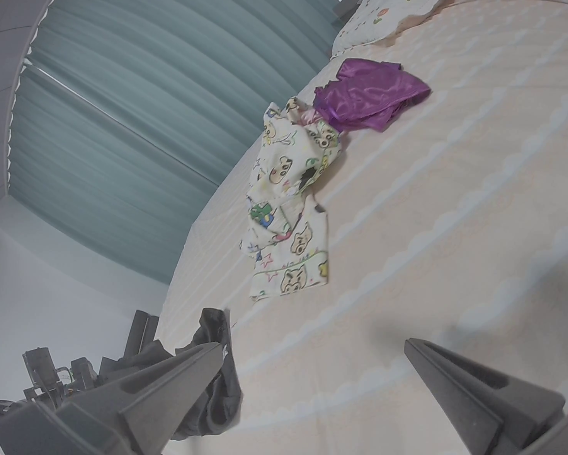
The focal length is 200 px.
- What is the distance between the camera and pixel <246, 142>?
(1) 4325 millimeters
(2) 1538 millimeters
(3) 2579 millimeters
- 2
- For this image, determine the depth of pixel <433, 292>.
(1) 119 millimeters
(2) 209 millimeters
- 1
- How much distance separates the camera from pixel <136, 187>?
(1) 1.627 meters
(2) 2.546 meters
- 1
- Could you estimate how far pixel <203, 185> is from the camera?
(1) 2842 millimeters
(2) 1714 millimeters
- 2
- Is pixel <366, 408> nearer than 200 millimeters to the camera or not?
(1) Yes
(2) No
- 1
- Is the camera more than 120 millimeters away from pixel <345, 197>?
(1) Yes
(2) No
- 1
